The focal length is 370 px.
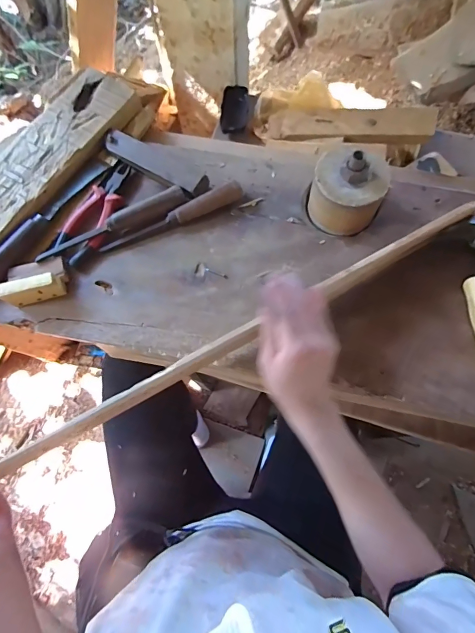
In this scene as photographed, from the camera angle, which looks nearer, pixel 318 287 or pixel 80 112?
pixel 318 287

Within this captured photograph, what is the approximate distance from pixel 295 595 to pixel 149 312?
37.8 centimetres

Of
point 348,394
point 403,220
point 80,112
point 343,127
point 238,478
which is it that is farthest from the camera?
point 238,478

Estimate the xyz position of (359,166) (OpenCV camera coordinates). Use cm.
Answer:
(16.0, -19.6, 48.3)

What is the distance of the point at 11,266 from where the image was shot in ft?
1.825

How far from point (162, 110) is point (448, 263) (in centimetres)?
71.8

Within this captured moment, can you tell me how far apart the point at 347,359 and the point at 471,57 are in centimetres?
142.6

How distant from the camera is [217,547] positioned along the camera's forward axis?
43.2 cm

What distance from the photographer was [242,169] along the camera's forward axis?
0.603 metres

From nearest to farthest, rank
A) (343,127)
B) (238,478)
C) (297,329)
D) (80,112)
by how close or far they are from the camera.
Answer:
(297,329)
(80,112)
(343,127)
(238,478)

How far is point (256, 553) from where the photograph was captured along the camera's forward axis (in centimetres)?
44.5

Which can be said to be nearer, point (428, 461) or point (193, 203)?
point (193, 203)

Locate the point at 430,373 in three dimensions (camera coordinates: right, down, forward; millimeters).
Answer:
(251, 73, 479)

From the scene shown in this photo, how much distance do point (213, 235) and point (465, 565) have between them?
113.6cm

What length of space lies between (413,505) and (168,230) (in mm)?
1015

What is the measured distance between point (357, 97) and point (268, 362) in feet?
5.606

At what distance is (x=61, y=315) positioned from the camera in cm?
54.8

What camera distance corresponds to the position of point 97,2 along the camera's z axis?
78.2 centimetres

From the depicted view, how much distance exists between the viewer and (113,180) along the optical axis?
595mm

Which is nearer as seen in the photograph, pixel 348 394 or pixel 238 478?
pixel 348 394

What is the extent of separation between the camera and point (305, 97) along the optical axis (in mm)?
699

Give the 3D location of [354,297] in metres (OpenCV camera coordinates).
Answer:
(0.165, -0.027, 0.524)

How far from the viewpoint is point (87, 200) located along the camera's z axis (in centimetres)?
59.0
